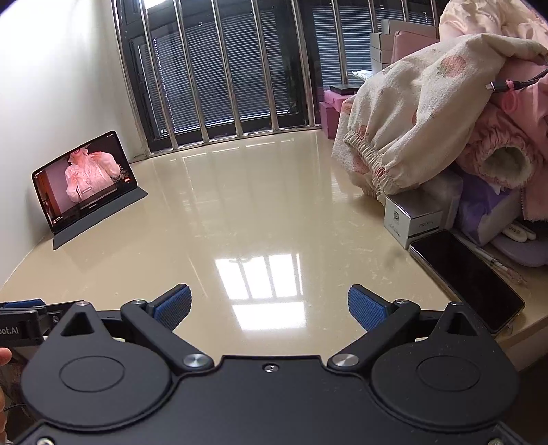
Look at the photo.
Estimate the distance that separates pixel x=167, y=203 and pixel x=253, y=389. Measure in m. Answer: 0.522
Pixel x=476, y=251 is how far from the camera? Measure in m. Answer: 0.244
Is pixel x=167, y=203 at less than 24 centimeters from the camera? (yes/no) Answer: No
